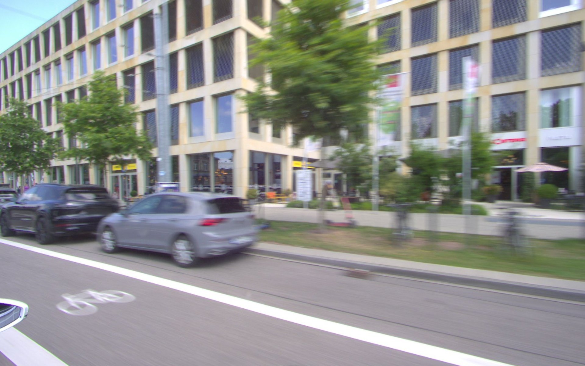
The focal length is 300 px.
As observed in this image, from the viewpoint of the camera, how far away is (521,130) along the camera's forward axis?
20.4 meters

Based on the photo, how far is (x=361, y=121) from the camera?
877cm

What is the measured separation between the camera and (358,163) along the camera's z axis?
15.5 meters

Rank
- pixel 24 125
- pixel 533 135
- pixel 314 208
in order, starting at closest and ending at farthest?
pixel 314 208, pixel 533 135, pixel 24 125

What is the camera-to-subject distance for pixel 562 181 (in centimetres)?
2280

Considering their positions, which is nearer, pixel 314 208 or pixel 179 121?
pixel 314 208

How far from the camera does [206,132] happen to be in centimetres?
2120

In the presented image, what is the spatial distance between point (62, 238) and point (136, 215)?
14.8 feet

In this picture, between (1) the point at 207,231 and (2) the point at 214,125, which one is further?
(2) the point at 214,125

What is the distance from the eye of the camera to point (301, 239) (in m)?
8.53

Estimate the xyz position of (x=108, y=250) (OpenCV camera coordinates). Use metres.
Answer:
(-4.41, 1.42, 7.14)

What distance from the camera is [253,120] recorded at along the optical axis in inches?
351

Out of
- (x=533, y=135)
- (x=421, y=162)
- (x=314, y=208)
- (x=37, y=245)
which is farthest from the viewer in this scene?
(x=533, y=135)

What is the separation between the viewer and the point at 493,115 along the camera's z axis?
21.3m

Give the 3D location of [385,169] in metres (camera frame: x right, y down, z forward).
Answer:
(4.91, -0.98, 15.83)

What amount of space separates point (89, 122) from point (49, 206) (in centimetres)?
905

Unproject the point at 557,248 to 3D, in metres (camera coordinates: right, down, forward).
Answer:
(6.25, 1.37, 7.07)

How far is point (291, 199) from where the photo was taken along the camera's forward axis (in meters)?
21.3

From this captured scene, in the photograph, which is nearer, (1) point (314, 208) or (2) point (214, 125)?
(1) point (314, 208)

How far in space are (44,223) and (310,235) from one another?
7.57m

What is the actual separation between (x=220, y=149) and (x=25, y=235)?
38.5 ft

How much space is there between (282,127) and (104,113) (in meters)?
10.9

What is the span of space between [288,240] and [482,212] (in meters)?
9.13
